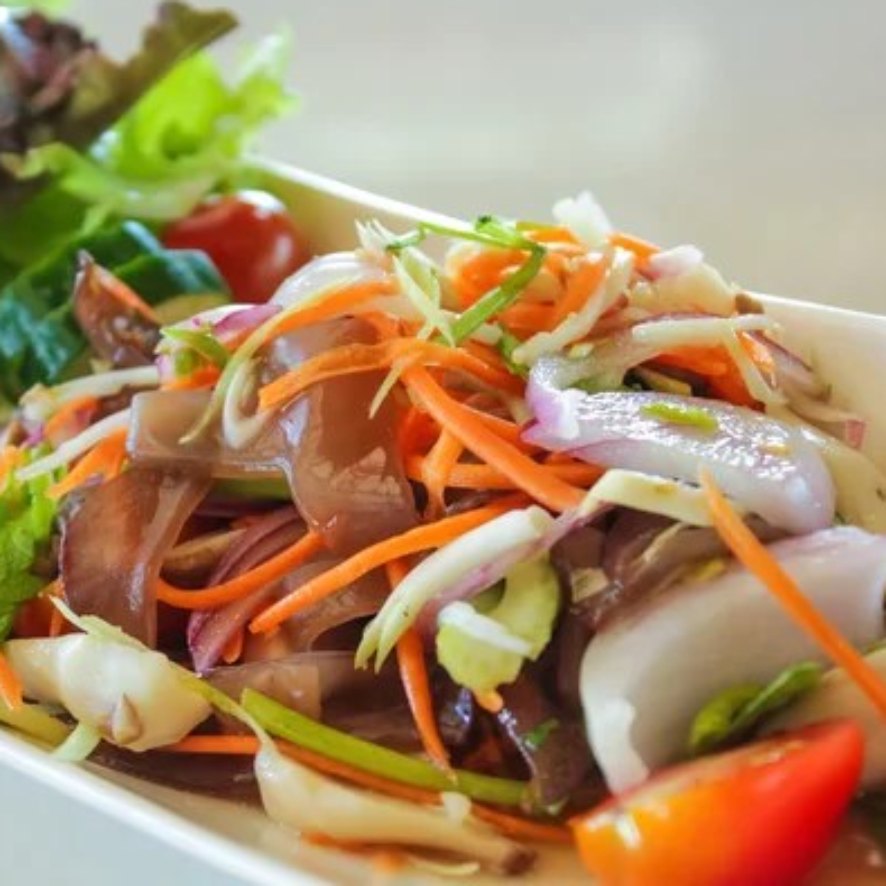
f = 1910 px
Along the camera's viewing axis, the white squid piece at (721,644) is 8.7 inches out.
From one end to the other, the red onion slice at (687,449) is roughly 1.5 inches.
